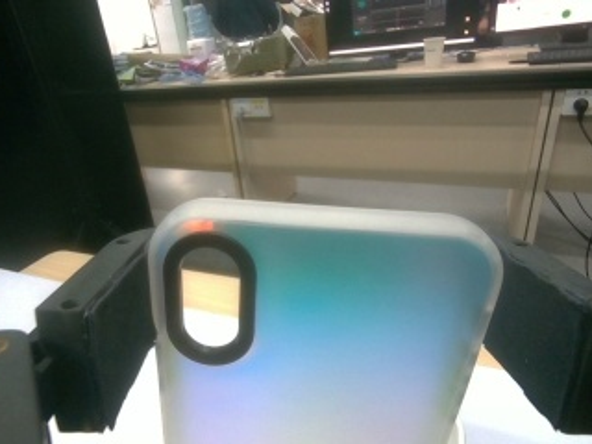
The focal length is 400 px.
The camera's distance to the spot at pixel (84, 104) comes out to 4.5 ft.
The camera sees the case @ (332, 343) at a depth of 0.3 ft.
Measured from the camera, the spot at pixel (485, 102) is 4.6 ft away.
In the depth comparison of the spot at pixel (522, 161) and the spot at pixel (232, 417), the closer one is the spot at pixel (232, 417).
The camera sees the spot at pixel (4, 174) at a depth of 4.3 ft.
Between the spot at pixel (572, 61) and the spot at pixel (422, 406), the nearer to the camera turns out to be the spot at pixel (422, 406).
